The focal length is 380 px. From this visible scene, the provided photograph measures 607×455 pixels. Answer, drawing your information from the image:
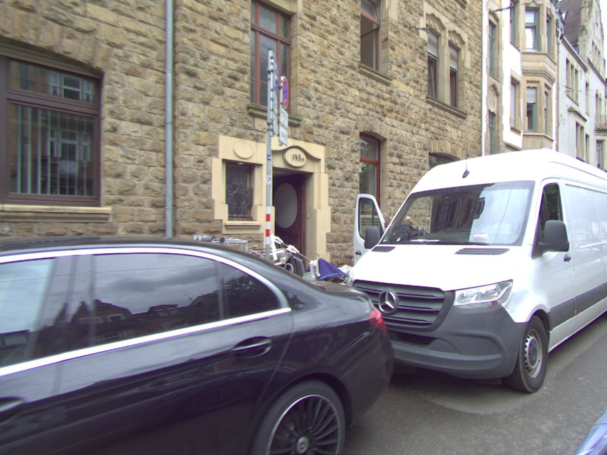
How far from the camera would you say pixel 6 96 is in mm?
4943

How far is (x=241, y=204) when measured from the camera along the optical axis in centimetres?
698

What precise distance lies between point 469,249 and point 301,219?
4.91m

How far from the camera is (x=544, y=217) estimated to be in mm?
3872

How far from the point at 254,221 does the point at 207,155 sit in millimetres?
1370

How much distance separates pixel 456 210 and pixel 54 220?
219 inches

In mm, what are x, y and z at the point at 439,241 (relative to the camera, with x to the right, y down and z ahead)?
(1505, 151, 4121)

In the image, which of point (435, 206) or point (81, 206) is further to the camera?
point (435, 206)

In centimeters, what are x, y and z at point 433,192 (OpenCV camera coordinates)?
(169, -43, 481)

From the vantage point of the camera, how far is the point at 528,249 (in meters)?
3.54

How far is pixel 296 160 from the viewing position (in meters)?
7.57

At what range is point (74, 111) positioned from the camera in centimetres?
545

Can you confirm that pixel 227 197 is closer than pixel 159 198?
No

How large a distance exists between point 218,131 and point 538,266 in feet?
16.5

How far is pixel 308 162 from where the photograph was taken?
785 centimetres

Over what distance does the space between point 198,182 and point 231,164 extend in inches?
36.3

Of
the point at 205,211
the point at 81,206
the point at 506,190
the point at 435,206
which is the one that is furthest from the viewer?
the point at 205,211

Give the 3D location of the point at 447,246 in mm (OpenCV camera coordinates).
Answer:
(1498, 185, 3863)

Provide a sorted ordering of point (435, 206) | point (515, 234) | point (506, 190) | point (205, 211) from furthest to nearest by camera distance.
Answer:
point (205, 211)
point (435, 206)
point (506, 190)
point (515, 234)

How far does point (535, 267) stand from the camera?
3522mm

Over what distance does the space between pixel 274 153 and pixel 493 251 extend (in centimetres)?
472

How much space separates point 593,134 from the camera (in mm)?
26021

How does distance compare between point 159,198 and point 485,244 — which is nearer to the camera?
point 485,244
